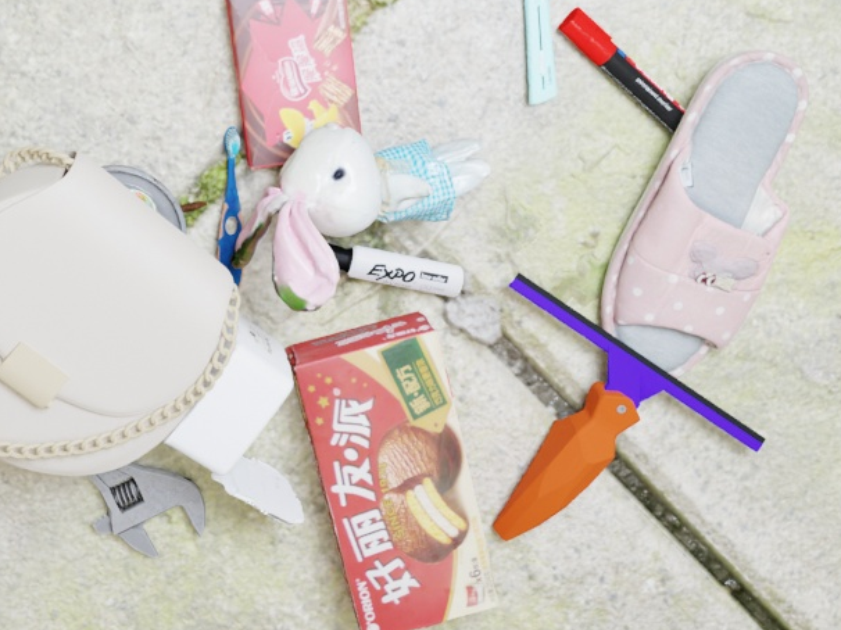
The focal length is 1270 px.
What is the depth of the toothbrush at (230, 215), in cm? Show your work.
Opposite edges: (237, 128), (234, 282)
Real size across the view ≈ 11.9 cm
Apparent size = √((237 - 234)² + (282 - 128)²) = 154 px
Distance = focal length · real size / apparent size = 1270 · 11.9 / 154 = 98.1 cm
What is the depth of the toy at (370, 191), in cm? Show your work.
Opposite edges: (236, 265), (488, 168)
Real size across the view ≈ 19.6 cm
Apparent size = √((488 - 236)² + (265 - 168)²) = 270 px
Distance = focal length · real size / apparent size = 1270 · 19.6 / 270 = 92.2 cm
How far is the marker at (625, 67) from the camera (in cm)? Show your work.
Opposite edges: (565, 16), (680, 122)
Real size across the view ≈ 12.0 cm
Apparent size = √((680 - 565)² + (122 - 16)²) = 156 px
Distance = focal length · real size / apparent size = 1270 · 12.0 / 156 = 97.7 cm
